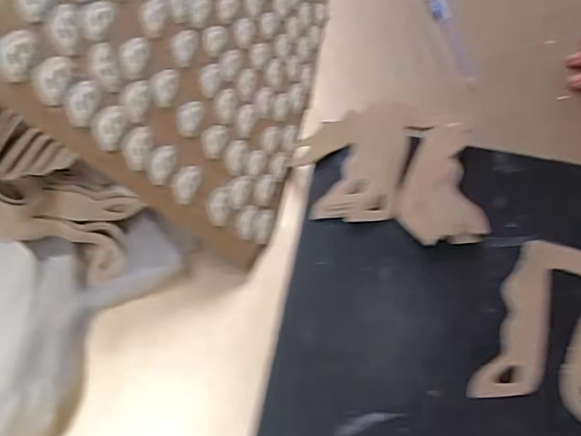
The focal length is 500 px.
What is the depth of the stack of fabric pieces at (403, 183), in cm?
37.3
